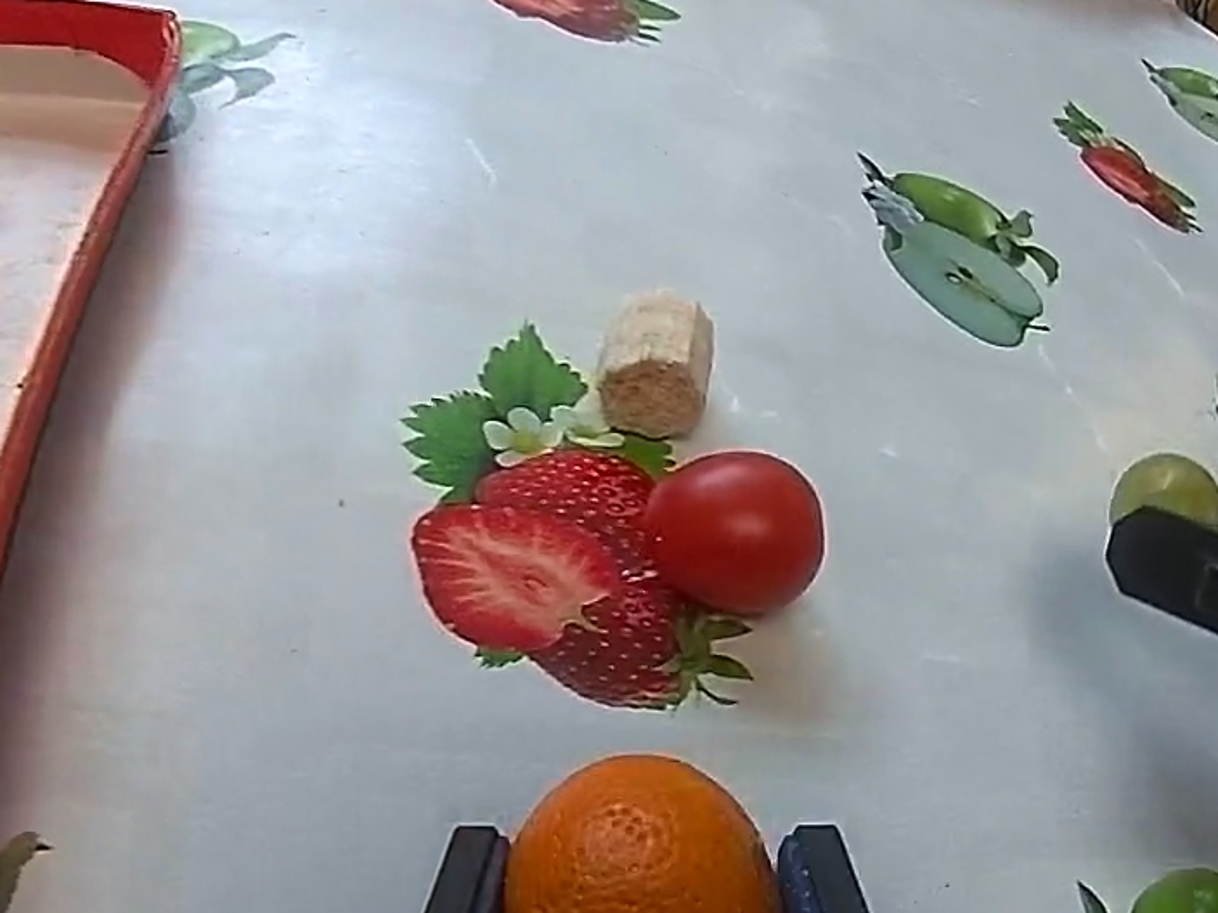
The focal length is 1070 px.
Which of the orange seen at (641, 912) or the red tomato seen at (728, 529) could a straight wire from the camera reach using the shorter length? the orange
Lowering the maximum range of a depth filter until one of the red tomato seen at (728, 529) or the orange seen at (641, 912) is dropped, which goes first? the red tomato
